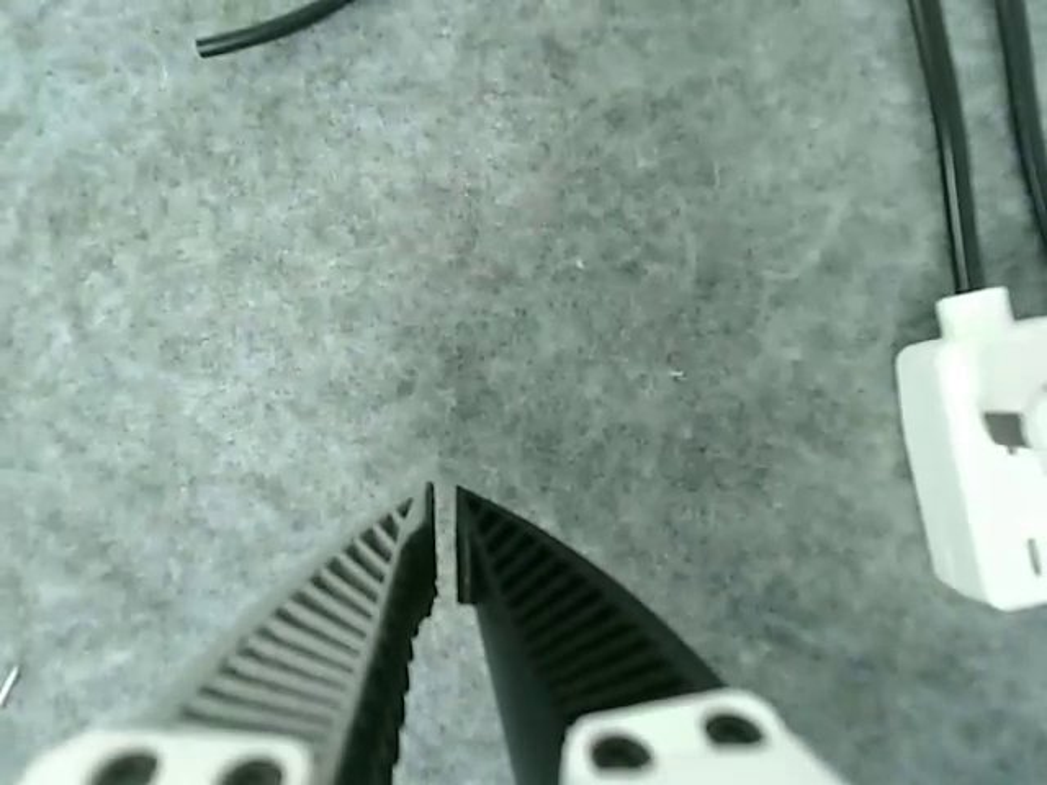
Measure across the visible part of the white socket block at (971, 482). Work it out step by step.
Actual size ≈ 4.9 cm
Opposite edges: (971, 293), (971, 597)
Apparent size = 597 − 293 = 304 px
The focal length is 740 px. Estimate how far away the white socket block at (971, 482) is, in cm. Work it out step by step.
Depth = focal length × actual size ÷ apparent size = 740 × 4.9 ÷ 304 = 11.9 cm
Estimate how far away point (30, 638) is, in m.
0.135
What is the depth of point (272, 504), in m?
0.132
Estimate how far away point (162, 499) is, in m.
0.132
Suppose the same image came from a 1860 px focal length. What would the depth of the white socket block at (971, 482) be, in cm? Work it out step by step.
Depth = focal length × actual size ÷ apparent size = 1860 × 4.9 ÷ 304 = 30.0 cm
